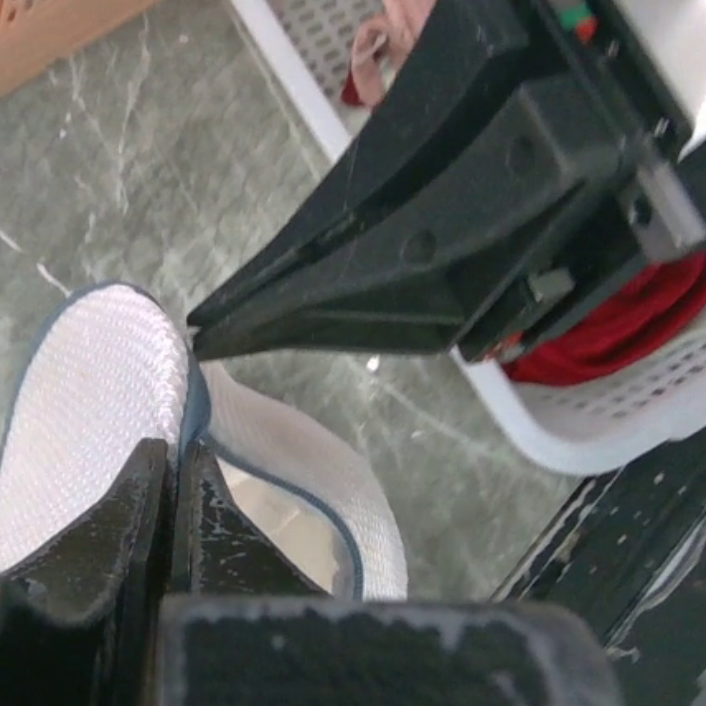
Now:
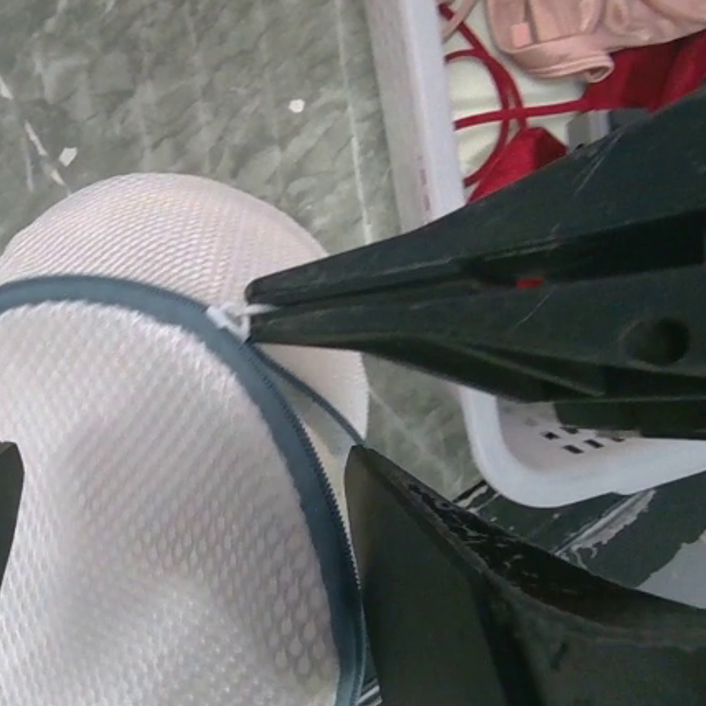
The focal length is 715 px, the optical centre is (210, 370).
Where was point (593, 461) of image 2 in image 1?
[639, 417]
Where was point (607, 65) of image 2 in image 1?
hidden
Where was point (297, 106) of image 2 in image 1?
hidden
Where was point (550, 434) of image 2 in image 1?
[600, 409]
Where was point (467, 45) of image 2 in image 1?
hidden
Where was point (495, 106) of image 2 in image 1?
hidden
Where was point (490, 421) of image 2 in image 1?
[517, 412]
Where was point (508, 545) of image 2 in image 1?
on the gripper
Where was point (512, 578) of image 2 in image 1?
on the gripper
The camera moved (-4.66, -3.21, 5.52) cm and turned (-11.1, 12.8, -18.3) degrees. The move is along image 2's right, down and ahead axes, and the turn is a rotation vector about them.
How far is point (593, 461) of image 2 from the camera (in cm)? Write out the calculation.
Same point in image 1: (639, 417)
Lens distortion: small
Without the rotation = (639, 417) rotated by (11.1, -12.8, 18.3) degrees = (433, 377)
Disparity in x = 433 - 593 = -160 px
Pixels from centre = 433 - 210 = 223 px
Depth = (focal length × move right - pixels from centre × move ahead) / disparity = (715 × (-4.66) - 223 × 5.52) / (-160) = (-3331.9 - 1230.96) / (-160) = -4562.86 / (-160) = 28.5 cm
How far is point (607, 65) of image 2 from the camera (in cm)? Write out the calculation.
Same point in image 1: hidden, so can't triangulate
Depth ≈ 31.9 cm
